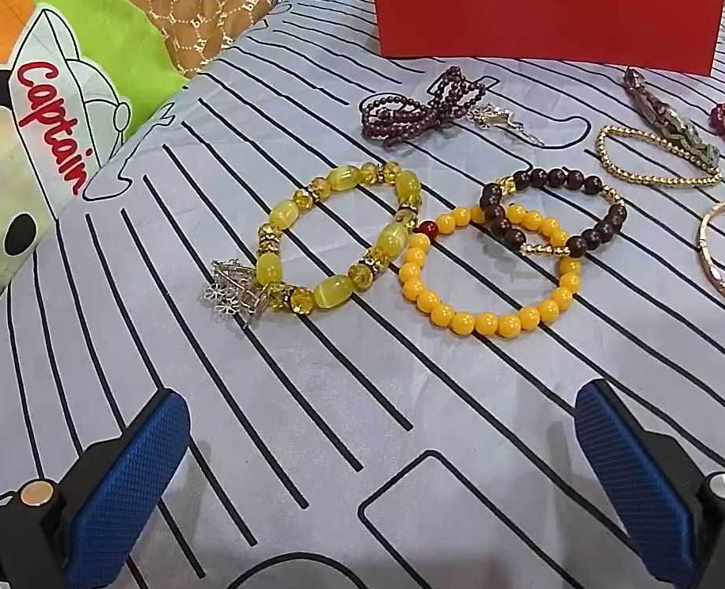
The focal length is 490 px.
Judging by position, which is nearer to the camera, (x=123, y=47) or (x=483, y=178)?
(x=483, y=178)

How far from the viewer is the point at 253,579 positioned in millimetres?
113

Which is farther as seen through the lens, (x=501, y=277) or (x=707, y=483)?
(x=501, y=277)

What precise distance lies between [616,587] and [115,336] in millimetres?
187

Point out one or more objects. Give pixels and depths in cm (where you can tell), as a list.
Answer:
- thin gold chain (654, 155)
- yellow crystal bracelet (339, 239)
- grey striped bedsheet (377, 524): 12.1 cm
- orange-yellow bead bracelet (488, 271)
- dark brown bead bracelet (551, 211)
- purple bead strand (418, 104)

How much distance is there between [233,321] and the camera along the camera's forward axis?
0.565 ft

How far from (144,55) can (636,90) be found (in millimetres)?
343

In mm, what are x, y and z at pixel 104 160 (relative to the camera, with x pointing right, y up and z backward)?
(-168, 83, -274)

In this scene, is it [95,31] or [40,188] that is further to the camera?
[95,31]

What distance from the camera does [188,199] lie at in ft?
0.720

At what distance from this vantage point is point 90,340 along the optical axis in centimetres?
17.2

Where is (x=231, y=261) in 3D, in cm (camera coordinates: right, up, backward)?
(-5.2, 1.3, -19.0)

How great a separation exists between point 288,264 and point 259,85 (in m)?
0.159

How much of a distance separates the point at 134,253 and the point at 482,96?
0.187m

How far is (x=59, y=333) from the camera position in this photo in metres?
0.177

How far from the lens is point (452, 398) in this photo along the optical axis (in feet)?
0.465

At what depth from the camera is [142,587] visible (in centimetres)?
11.2

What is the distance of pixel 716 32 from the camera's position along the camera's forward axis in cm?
21.3
